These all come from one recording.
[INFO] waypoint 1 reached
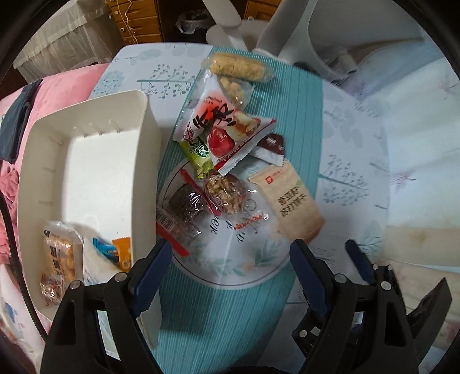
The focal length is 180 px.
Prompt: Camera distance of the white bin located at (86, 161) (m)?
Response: The white bin located at (86, 161) sits about 0.217 meters away.

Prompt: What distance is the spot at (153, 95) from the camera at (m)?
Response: Approximately 0.238 meters.

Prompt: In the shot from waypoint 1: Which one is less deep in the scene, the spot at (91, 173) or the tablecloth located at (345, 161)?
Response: The spot at (91, 173) is nearer.

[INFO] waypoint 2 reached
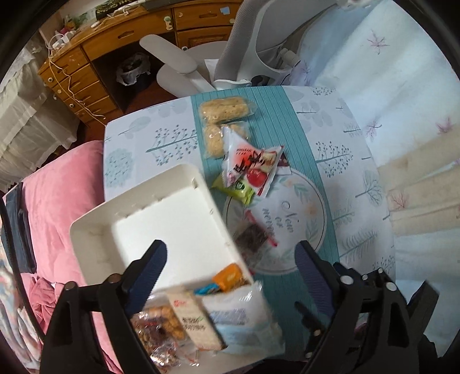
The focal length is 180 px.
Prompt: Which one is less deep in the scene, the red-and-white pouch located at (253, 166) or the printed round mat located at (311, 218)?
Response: The closer one is the red-and-white pouch.

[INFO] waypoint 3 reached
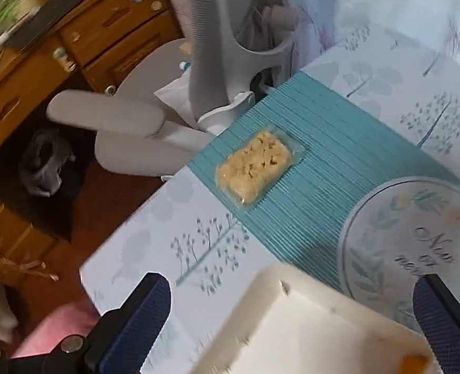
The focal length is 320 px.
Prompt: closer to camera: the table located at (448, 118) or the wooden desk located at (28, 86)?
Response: The table, I think.

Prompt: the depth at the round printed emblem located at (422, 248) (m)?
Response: Approximately 0.312 meters.

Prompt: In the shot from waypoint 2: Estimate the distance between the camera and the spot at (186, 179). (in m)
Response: 0.279 meters.

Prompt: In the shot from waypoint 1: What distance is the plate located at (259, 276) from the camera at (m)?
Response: Somewhere near 0.232 meters.

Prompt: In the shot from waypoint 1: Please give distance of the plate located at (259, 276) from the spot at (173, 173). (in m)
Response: They're about 0.188 meters apart.

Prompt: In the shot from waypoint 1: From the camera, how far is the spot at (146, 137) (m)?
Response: Approximately 0.164 meters.

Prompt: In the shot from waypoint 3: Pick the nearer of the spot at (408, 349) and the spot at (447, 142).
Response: The spot at (408, 349) is closer.

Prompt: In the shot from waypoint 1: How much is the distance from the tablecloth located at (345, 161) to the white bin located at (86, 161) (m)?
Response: About 0.443 meters, straight-line.

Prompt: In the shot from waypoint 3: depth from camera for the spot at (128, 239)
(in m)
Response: Approximately 0.413 meters.

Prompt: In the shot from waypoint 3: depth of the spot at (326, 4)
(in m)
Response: The depth is 0.646 meters.

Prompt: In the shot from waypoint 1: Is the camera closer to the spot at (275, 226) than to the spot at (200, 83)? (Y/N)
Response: N

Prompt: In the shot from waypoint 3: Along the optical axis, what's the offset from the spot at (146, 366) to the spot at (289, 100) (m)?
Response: The spot at (289, 100) is farther by 0.128 meters.

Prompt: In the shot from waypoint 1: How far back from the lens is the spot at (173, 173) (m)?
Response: I'd estimate 0.231 meters.

